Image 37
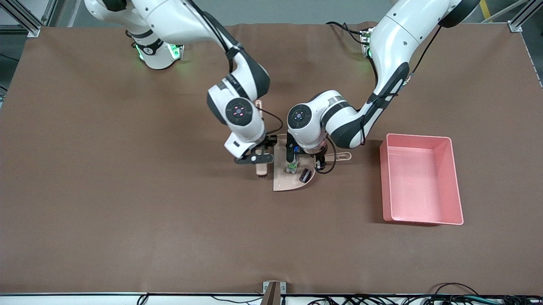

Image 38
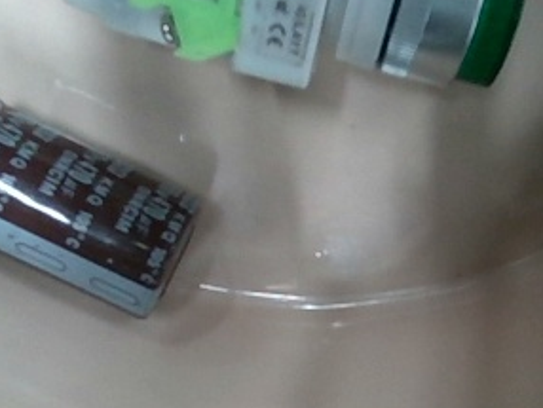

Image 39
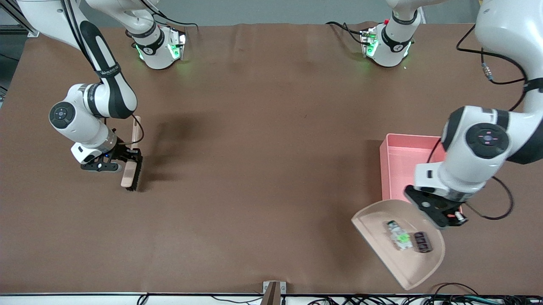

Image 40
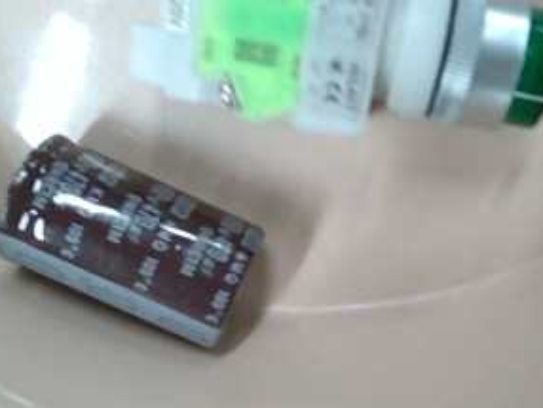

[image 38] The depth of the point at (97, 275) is 17cm.
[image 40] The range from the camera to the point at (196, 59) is 16cm.
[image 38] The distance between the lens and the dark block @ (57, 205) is 17cm.
